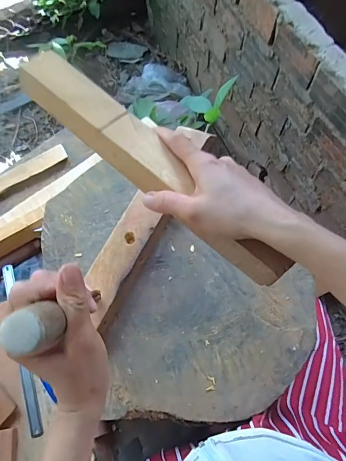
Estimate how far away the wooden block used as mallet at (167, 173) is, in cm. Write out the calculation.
Endpoints: (28, 60), (283, 273)
Actual size: about 33.0 cm
Size in the image = sqrt((283 - 28)^2 + (273 - 60)^2) = 332 px
Focal length: about 350 px
Distance from the camera = focal length * actual size / size in the image = 350 * 33.0 / 332 = 34.8 cm
